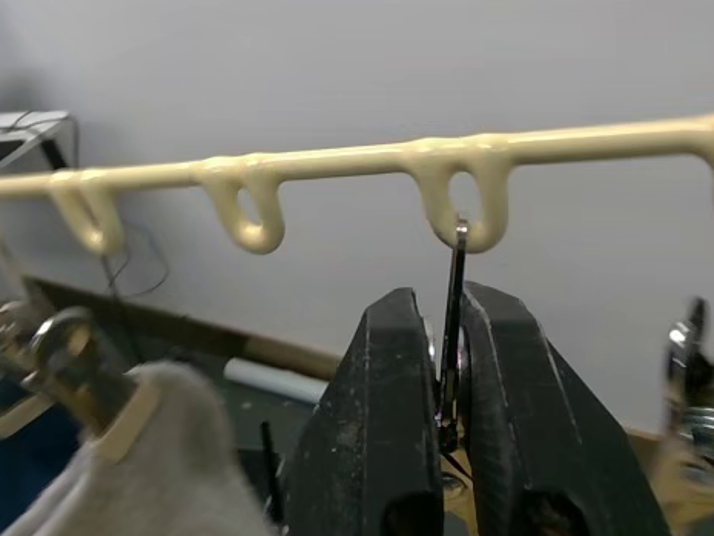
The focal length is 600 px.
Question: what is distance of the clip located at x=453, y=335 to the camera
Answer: Approximately 9.5 cm.

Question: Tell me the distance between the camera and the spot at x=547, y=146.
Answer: Approximately 10.0 cm.

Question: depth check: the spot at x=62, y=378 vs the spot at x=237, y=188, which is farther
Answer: The spot at x=62, y=378.

